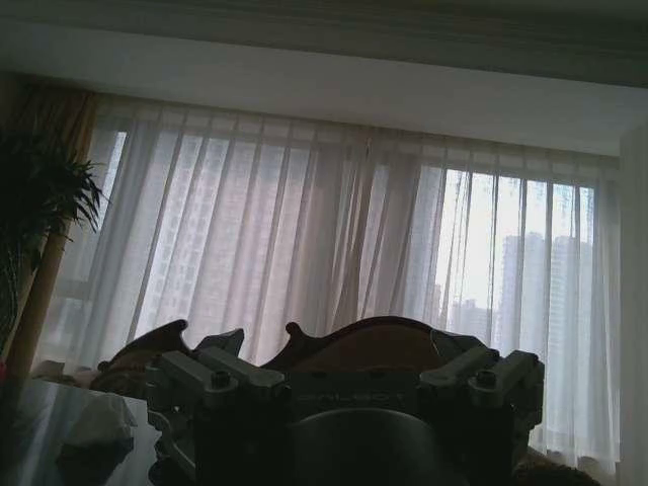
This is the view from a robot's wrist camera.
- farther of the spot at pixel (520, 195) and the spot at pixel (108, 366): spot at pixel (520, 195)
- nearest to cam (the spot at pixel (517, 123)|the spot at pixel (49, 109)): spot at pixel (517, 123)
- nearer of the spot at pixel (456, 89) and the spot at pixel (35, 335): spot at pixel (456, 89)
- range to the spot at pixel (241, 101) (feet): 8
